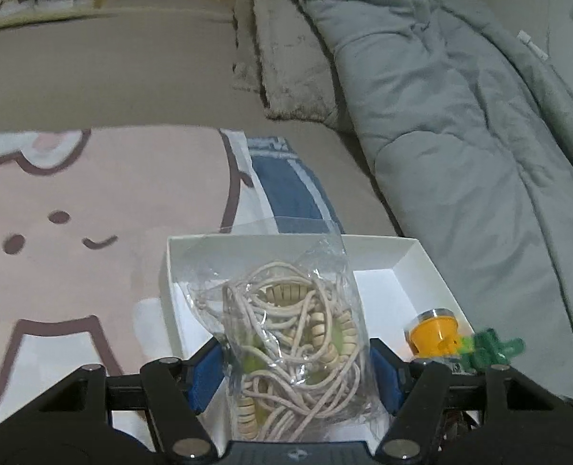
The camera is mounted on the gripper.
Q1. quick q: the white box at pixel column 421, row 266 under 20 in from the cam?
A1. Yes

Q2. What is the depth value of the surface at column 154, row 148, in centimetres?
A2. 37.1 cm

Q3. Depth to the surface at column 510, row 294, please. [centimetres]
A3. 32.1 cm

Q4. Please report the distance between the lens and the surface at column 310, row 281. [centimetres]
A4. 14.0 cm

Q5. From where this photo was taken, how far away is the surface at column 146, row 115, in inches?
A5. 18.2 in

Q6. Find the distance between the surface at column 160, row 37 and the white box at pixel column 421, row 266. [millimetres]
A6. 665 mm

